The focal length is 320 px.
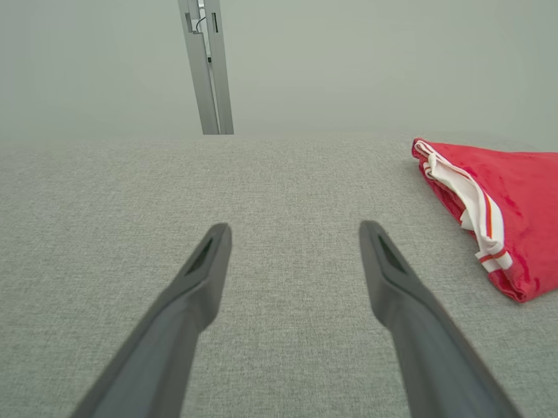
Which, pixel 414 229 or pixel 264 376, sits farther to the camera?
pixel 414 229

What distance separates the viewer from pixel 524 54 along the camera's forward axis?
653mm

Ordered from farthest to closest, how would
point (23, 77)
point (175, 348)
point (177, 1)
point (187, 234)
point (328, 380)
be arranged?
1. point (23, 77)
2. point (177, 1)
3. point (187, 234)
4. point (328, 380)
5. point (175, 348)

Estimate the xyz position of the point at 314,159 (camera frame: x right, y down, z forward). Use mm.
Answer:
(42, -58, 375)

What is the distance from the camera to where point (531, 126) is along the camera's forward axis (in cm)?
74.1

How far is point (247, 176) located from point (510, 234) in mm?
235

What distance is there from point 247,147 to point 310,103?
1.233 ft

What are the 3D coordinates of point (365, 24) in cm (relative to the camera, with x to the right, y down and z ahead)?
(17.5, -37.3, 63.6)

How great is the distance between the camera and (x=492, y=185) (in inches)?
10.61

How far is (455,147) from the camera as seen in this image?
1.062ft

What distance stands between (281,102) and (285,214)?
0.511 metres

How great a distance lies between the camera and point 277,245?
254mm

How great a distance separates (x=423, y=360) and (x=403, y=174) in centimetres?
30.3

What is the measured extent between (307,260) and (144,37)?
0.655 m

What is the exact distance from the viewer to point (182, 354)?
0.071 meters

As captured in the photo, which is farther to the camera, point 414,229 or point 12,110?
point 12,110

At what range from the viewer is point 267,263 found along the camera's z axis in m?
0.239

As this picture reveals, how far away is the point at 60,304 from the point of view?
21.5 centimetres

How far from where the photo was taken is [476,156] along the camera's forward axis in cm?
30.9

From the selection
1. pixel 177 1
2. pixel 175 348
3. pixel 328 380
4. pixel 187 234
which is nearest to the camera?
pixel 175 348

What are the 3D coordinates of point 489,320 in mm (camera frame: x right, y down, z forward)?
(134, 71, 200)

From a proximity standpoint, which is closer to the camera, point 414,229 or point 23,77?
point 414,229
